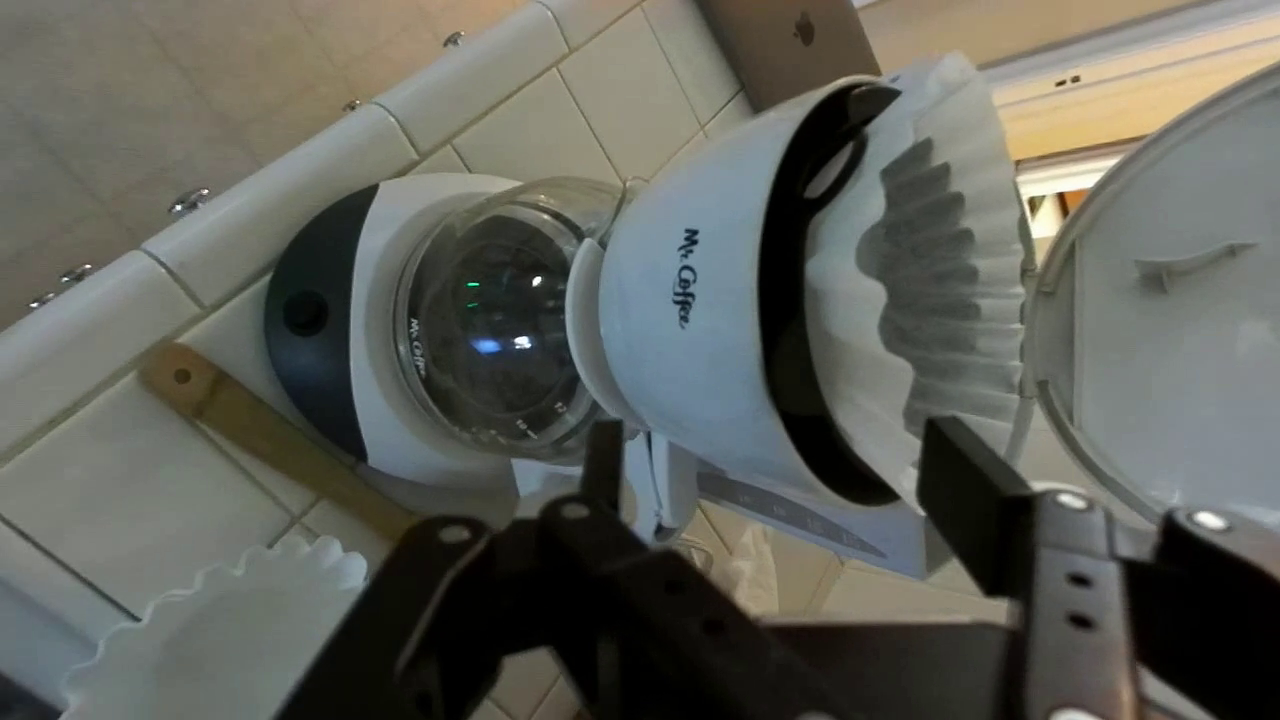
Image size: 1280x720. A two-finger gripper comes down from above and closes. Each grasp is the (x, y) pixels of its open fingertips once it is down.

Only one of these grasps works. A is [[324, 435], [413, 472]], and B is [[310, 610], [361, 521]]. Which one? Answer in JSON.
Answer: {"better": "B", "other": "misses"}

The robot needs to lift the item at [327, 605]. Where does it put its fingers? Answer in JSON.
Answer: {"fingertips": [[285, 548], [369, 565]]}

